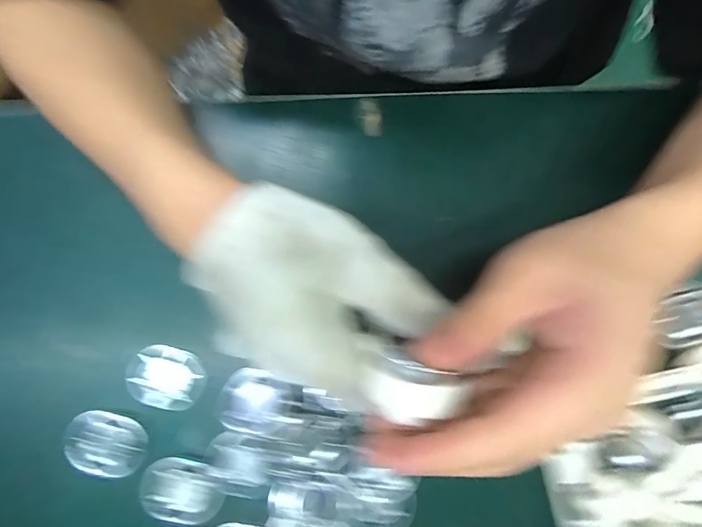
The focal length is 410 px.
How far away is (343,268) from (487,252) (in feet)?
0.599

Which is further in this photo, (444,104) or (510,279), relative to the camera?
(444,104)

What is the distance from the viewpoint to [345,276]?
0.571 ft

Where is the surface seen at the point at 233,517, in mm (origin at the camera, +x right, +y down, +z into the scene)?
(-75, 160, 258)

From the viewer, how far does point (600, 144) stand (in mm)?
283

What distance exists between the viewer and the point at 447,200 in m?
0.331

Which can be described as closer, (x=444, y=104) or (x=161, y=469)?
(x=161, y=469)

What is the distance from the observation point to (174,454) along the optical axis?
270 millimetres

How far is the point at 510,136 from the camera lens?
1.021 ft

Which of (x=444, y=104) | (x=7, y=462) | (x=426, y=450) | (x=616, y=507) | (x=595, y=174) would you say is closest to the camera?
(x=426, y=450)

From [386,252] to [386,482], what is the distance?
0.163 m

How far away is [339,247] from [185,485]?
0.658 ft

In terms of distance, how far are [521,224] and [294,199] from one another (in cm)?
20.3

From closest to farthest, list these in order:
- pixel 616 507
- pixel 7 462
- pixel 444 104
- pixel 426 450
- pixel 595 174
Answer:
pixel 426 450 → pixel 616 507 → pixel 595 174 → pixel 444 104 → pixel 7 462

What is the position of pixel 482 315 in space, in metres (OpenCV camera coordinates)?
(0.052, 0.020, 0.160)

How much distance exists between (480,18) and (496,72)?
0.042 m

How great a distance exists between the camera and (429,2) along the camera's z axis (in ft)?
0.878

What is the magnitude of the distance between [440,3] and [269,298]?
230mm

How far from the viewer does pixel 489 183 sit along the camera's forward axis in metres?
0.320

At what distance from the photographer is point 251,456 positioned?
10.34 inches

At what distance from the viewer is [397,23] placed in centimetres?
27.2

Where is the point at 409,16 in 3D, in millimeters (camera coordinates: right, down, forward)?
(39, -164, 270)

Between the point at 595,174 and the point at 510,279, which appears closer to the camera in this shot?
the point at 510,279
